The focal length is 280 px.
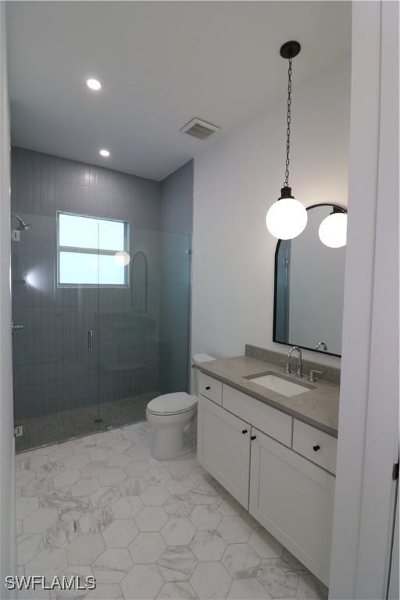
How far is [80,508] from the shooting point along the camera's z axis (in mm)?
1752

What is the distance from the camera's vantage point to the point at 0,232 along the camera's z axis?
0.83 m

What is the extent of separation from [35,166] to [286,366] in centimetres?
302

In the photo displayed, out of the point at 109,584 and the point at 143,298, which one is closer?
the point at 109,584

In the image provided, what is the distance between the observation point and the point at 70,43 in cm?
158

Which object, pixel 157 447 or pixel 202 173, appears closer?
pixel 157 447

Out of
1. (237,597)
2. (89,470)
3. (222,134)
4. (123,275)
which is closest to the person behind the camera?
(237,597)

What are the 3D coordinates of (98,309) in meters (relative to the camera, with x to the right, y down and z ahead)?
(-1.06, 0.10, 2.91)

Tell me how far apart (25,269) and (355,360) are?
2756mm

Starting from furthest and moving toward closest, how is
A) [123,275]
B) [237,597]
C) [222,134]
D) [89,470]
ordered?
[123,275]
[222,134]
[89,470]
[237,597]

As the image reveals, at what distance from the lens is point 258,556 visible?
1.46 m

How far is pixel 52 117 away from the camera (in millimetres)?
2260

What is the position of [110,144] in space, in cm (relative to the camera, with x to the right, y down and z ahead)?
(-85, -148, 268)

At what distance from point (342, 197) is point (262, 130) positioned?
94 cm

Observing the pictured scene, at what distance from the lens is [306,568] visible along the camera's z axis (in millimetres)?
1363

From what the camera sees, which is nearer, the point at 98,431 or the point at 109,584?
the point at 109,584

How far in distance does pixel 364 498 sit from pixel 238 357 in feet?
4.45

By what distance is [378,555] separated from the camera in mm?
925

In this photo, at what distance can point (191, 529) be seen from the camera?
1.62 meters

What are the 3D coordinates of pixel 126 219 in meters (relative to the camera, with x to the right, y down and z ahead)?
(-0.88, -0.96, 3.37)

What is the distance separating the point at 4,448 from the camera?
105 centimetres

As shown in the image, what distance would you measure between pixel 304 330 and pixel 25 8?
2.33 metres

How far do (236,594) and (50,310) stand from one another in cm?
261
